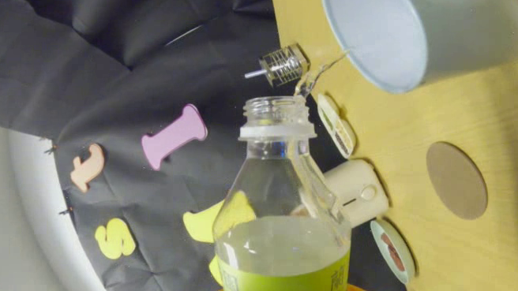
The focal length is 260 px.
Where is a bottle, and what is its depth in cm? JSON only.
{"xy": [283, 229], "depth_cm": 9.6}
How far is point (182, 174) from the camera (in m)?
0.870
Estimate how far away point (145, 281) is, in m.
0.966
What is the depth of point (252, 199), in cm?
10.1
